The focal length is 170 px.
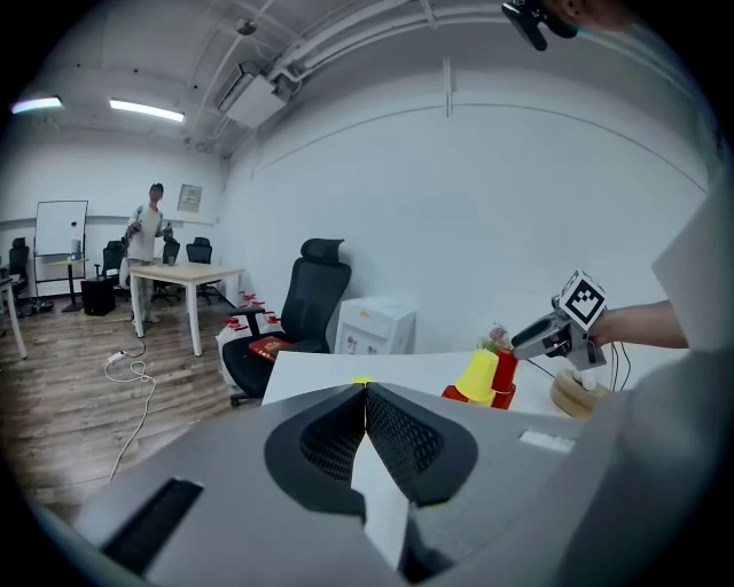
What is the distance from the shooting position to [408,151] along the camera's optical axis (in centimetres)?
88.2

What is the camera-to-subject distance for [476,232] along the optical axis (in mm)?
749

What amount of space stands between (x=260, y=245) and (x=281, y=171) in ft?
2.938

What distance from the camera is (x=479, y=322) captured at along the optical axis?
770 millimetres

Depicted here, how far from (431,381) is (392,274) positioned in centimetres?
67.6

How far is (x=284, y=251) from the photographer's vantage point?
1563 mm

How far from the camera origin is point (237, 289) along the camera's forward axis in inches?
78.85

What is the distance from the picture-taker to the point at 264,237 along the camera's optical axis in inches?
70.15

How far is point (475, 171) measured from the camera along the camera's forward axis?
27.88 inches

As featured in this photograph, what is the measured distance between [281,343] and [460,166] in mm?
1438

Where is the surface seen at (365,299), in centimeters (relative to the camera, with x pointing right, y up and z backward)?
(-0.5, -2.3, -88.1)

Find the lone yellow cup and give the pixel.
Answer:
[362,380]

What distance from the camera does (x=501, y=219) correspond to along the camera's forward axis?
2.221 feet

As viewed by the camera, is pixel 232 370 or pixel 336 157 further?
pixel 336 157

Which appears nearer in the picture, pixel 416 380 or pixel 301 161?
pixel 416 380

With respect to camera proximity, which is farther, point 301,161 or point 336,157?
point 301,161

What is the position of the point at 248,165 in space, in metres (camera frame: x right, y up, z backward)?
(-1.955, 2.158, -2.147)

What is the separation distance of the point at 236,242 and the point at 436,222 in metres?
2.830
